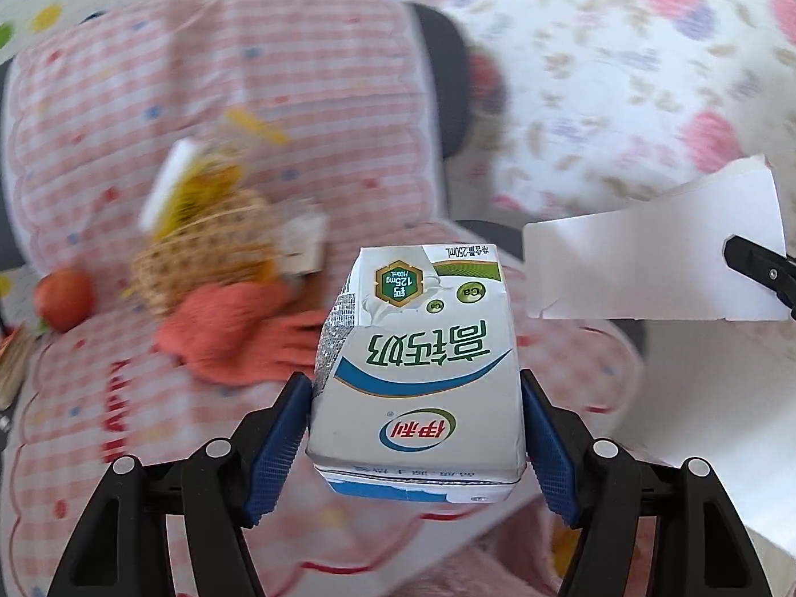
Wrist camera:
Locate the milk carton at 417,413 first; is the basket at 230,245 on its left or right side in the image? Left
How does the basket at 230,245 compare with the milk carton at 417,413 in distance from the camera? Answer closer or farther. Farther
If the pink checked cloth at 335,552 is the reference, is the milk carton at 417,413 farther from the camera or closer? Closer
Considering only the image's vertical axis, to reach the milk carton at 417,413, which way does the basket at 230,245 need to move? Down
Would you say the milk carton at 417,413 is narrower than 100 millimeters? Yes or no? Yes
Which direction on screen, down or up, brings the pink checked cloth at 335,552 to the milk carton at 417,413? Up
